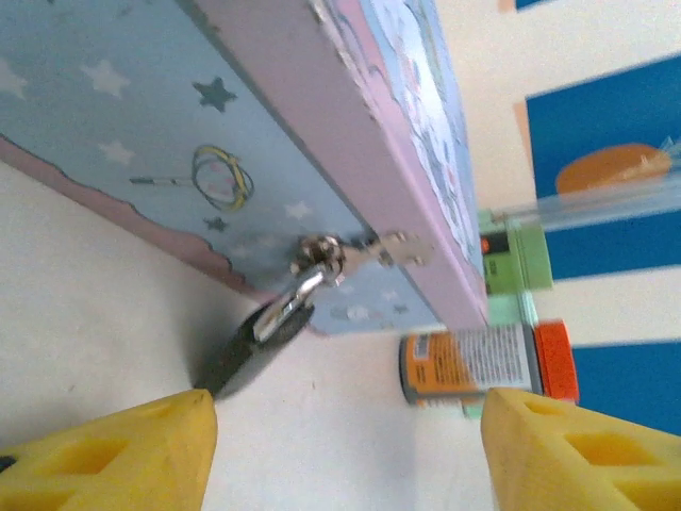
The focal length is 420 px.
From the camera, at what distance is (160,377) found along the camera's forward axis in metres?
0.110

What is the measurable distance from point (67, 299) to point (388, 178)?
75mm

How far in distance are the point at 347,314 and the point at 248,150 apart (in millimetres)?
100

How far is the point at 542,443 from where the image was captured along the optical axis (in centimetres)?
6.7

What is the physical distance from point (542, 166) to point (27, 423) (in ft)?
2.284

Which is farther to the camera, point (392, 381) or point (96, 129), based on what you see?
point (392, 381)

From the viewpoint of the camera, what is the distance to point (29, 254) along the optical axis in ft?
0.281

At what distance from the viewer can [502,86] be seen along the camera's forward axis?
1.677 feet

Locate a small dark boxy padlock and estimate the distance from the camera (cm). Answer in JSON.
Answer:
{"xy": [247, 349], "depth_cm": 10.9}

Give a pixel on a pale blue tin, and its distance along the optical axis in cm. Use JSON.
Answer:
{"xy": [129, 108], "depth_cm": 7.2}

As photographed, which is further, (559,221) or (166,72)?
(559,221)

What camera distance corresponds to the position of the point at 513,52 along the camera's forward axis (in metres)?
0.467

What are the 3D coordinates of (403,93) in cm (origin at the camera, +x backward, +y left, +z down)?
(-8.9, -1.3, -3.4)

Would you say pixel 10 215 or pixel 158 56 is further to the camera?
pixel 10 215

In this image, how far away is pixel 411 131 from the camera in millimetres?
90

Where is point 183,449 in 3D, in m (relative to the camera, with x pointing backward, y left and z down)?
(-0.078, 0.030, 0.037)

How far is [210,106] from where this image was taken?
0.229 ft

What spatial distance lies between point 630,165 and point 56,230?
29.78 inches

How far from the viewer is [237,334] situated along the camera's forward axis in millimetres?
112
